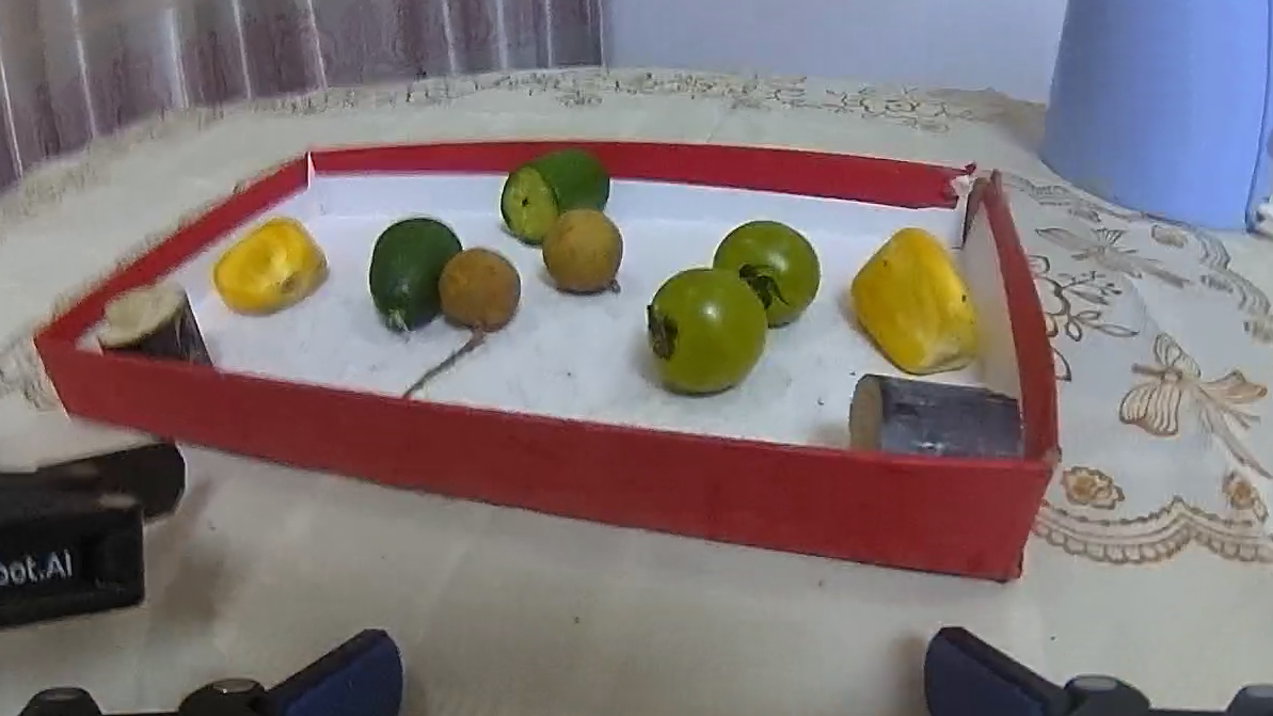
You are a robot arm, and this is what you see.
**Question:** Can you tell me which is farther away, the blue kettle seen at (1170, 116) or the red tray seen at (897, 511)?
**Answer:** the blue kettle

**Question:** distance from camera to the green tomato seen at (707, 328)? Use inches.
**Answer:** about 8.4 inches

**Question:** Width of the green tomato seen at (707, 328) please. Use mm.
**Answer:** about 32 millimetres

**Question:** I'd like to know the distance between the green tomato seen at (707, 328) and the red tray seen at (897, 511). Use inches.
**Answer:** about 3.1 inches

